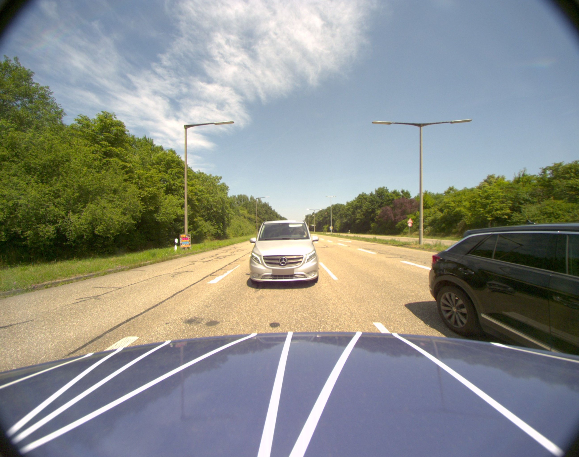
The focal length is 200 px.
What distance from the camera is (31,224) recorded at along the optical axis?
8476 millimetres

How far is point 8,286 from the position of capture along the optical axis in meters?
5.45

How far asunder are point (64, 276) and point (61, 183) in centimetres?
534

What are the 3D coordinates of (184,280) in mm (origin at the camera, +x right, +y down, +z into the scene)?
(-3642, 1690, 6949)

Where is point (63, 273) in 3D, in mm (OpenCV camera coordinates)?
(-8333, 1564, 7452)

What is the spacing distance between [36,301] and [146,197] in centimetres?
1105

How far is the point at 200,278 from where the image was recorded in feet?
23.5

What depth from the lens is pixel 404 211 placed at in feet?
141

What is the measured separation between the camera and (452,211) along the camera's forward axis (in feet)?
100

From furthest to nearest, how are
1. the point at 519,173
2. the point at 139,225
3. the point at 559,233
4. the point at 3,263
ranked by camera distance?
the point at 519,173
the point at 559,233
the point at 139,225
the point at 3,263

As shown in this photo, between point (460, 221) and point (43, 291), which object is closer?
point (43, 291)

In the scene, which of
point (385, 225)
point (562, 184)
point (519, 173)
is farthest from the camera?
point (385, 225)

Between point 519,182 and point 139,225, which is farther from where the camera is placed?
point 519,182

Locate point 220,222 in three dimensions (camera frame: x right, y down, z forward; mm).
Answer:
(-11134, -1295, 32325)

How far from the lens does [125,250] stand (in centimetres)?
1555

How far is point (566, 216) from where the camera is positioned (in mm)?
18835

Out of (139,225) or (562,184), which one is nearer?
(139,225)

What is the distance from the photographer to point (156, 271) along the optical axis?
28.4 feet

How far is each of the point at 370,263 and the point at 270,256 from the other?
19.7ft

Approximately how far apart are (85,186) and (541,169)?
39.7 meters

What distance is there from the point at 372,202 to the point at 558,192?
36988 millimetres

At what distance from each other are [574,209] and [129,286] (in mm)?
33355

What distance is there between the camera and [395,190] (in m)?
48.0
